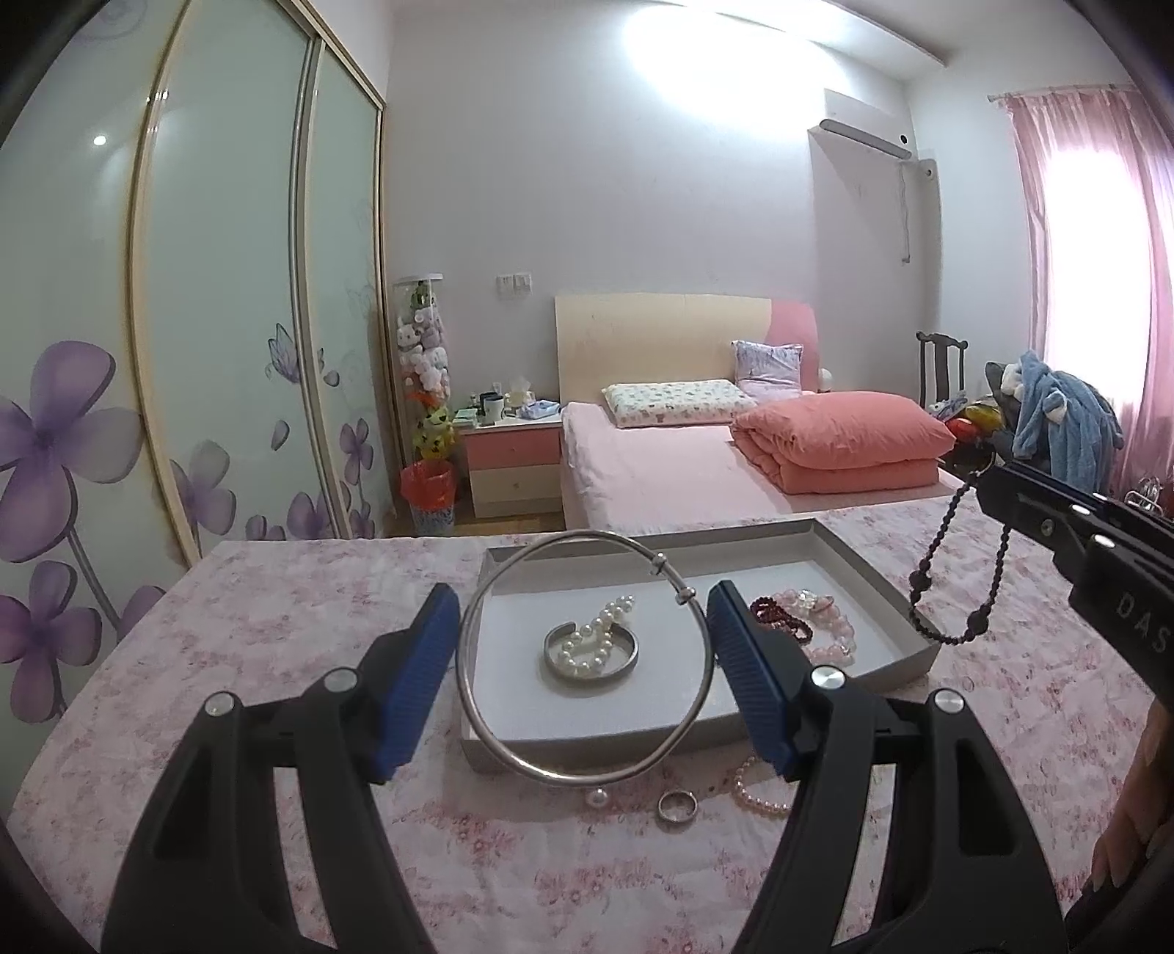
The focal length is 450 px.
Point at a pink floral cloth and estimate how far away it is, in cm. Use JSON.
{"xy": [507, 862], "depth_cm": 15.9}
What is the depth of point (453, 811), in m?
0.19
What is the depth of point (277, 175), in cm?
94.1
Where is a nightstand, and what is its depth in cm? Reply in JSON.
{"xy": [515, 455], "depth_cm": 203.9}
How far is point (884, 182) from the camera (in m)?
2.00
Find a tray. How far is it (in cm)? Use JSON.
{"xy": [564, 726], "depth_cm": 24.6}
